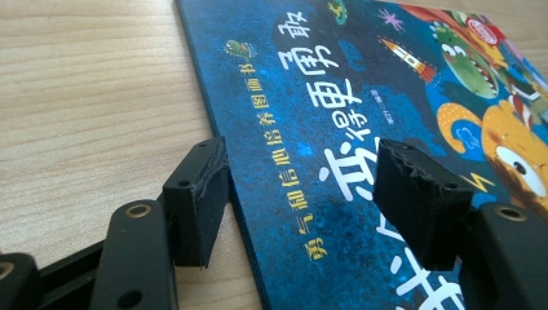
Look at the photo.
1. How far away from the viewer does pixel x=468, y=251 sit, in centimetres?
Depth: 6.2 centimetres.
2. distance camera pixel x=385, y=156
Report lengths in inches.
Around 3.7 inches.
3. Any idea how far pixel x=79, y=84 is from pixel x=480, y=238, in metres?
0.138 metres or so.
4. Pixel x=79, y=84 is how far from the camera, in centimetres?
Estimated at 11.0 centimetres.
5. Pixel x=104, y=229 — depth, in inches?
Pixel x=104, y=229 sits about 3.5 inches away.
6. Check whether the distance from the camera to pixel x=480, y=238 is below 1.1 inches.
no
